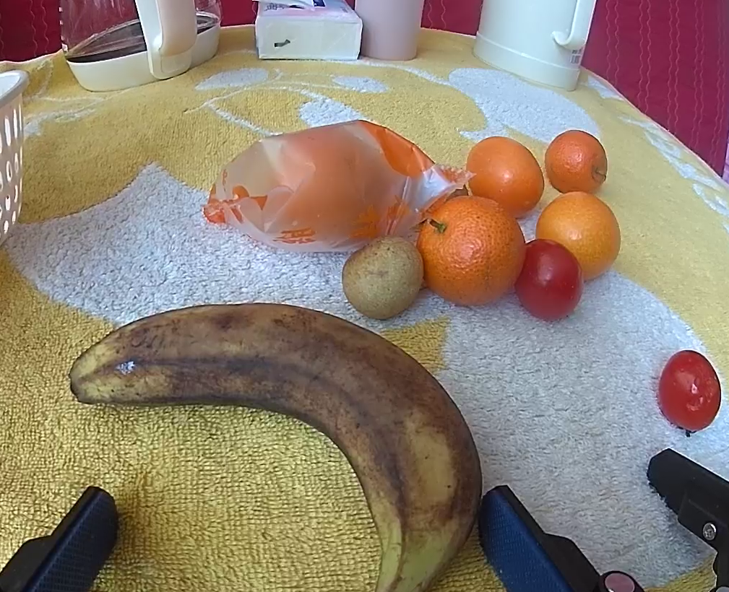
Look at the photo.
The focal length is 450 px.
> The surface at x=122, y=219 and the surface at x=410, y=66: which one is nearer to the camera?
the surface at x=122, y=219
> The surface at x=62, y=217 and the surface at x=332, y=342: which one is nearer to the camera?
the surface at x=332, y=342
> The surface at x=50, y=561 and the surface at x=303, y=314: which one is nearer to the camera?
the surface at x=50, y=561
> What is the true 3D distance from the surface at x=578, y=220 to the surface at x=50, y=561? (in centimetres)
20.4 centimeters
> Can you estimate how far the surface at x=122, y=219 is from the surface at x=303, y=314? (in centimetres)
12.3 centimeters
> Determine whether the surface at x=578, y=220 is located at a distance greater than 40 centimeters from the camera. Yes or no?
no
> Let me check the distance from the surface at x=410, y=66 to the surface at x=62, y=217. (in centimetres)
31.2 centimeters
